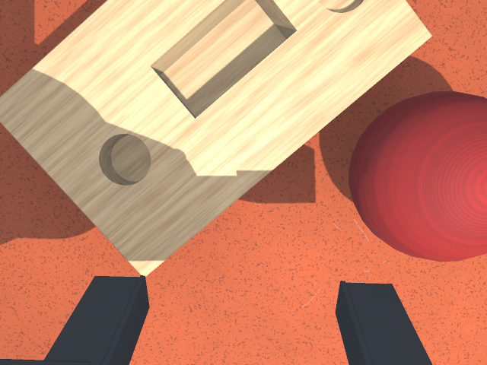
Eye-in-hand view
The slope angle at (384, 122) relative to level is 78°.
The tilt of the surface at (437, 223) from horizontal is 36°.
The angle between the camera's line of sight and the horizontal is 83°.
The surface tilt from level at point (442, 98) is 65°.
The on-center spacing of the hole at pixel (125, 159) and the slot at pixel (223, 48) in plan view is 0.059 m.
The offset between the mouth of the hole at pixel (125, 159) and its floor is 0.014 m.
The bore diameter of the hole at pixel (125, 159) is 0.021 m.
